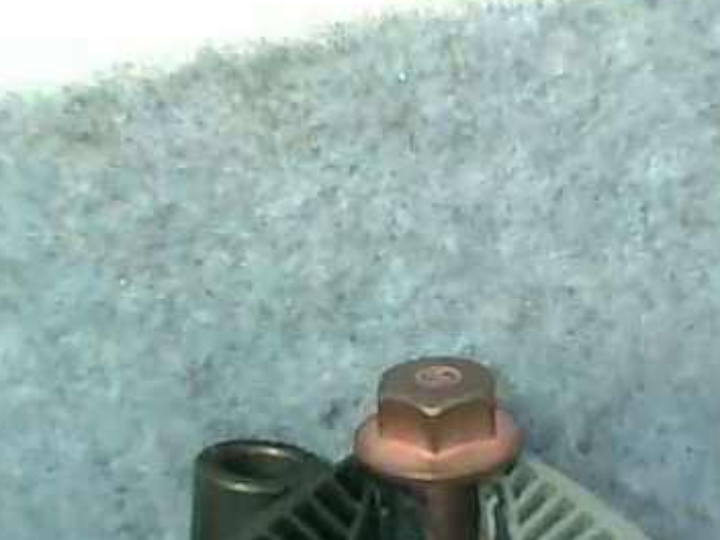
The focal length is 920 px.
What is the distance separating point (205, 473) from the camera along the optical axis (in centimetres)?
12.2

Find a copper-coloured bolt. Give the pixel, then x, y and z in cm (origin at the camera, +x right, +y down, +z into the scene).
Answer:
(440, 424), at (1.0, 1.9, 11.0)

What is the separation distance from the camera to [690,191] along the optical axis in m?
0.12

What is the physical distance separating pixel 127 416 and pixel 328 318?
32mm

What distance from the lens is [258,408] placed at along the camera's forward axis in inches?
5.23

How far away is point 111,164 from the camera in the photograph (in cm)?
12.9

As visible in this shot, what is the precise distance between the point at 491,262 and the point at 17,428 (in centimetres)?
7.2

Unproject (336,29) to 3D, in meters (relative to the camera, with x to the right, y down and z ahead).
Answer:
(-0.003, -0.031, 0.123)

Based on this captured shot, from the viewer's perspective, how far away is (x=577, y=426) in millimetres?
129

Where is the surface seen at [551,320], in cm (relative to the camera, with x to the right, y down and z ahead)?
(2.7, 0.7, 12.7)

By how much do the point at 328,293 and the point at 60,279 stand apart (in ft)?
0.12

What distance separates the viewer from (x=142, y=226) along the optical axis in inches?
5.11

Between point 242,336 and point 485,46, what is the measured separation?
5.2cm

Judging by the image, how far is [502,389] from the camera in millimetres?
129

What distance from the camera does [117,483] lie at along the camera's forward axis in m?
0.14
